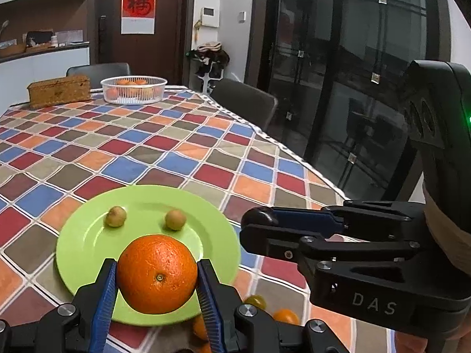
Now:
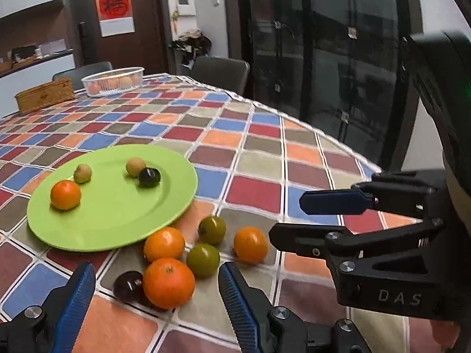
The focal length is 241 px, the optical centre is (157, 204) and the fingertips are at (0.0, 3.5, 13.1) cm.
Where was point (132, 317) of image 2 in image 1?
out of view
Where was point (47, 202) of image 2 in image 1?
[78, 248]
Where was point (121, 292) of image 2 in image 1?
out of view
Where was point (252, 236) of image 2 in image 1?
[288, 318]
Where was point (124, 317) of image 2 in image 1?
out of view
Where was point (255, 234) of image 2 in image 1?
[291, 317]
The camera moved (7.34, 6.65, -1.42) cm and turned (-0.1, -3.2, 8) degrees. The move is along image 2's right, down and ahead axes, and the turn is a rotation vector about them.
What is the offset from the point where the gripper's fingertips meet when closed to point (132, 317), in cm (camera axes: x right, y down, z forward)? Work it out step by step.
In image 1: out of view, so can't triangulate
Depth: about 17.9 cm
Right of the camera: about -2.0 cm
Down from the camera: about 9.2 cm
From the fingertips = (right, down, depth) - fingertips = (-2.0, 9.2, 17.9) - (0.0, 3.5, 13.1) = (-2.0, 5.7, 4.8) cm
Would the fingertips close on that exact spot? no
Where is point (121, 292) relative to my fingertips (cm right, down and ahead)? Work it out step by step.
In image 1: out of view, so can't triangulate
Depth: about 17.8 cm
Right of the camera: about -2.8 cm
Down from the camera: about 6.9 cm
From the fingertips = (right, down, depth) - fingertips = (-2.8, 6.9, 17.8) - (0.0, 3.5, 13.1) = (-2.8, 3.4, 4.7) cm
Would the fingertips close on that exact spot? no
